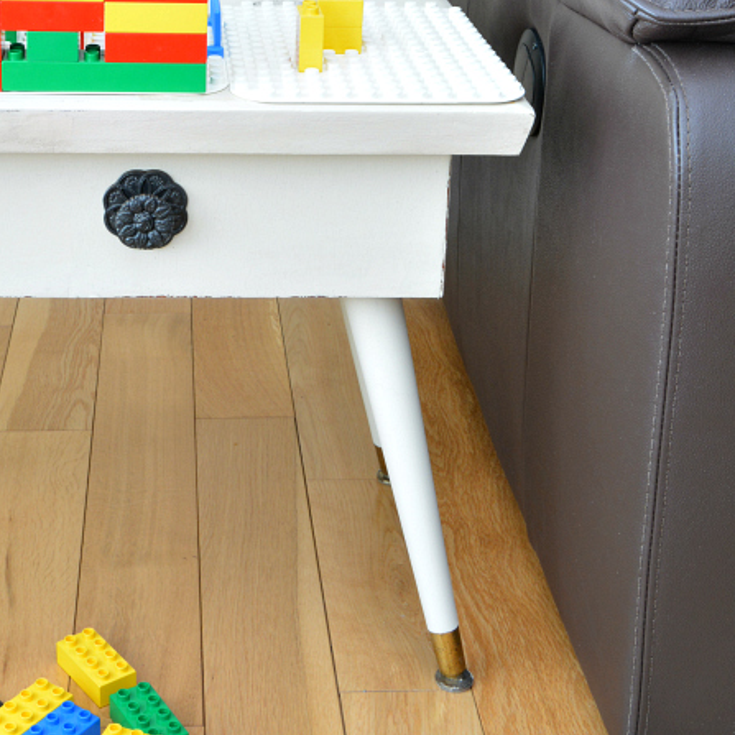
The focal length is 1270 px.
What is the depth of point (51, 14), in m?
0.75
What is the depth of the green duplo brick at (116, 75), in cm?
76.7
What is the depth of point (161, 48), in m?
0.76
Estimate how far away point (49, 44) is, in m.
0.76
